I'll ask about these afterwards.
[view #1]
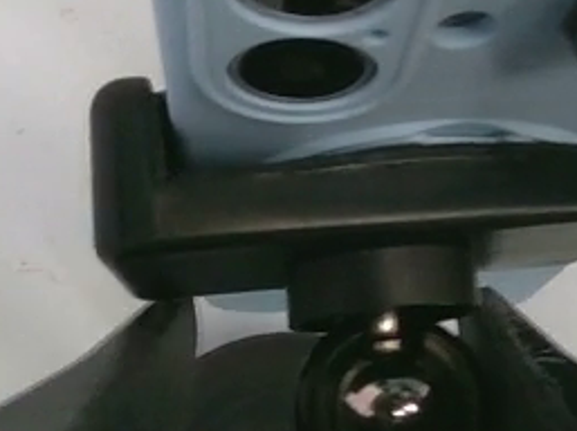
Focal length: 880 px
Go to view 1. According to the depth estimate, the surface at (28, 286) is 12 inches from the camera.
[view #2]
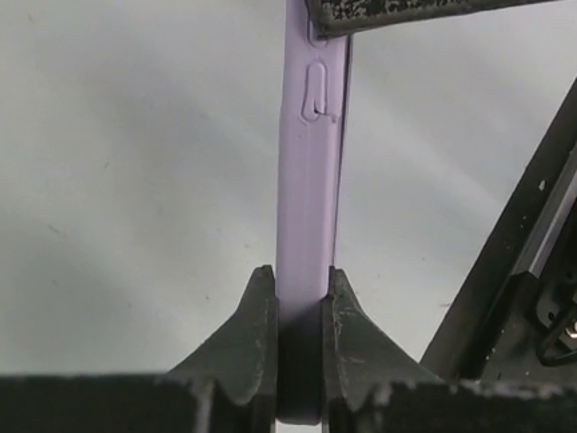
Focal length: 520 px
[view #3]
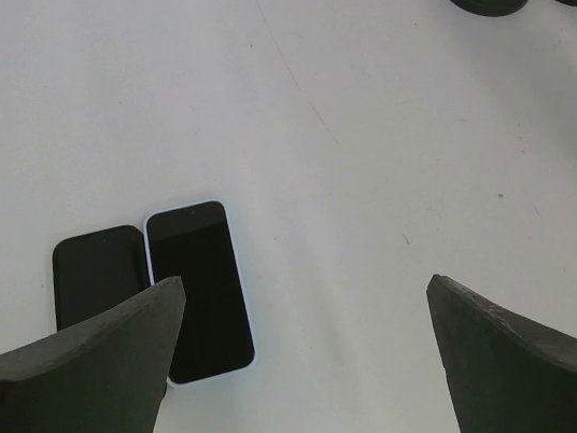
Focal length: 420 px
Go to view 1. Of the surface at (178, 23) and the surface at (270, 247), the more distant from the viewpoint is the surface at (270, 247).
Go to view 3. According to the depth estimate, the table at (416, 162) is 16 inches from the camera.
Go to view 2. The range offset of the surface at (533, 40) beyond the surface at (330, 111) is 14 inches.
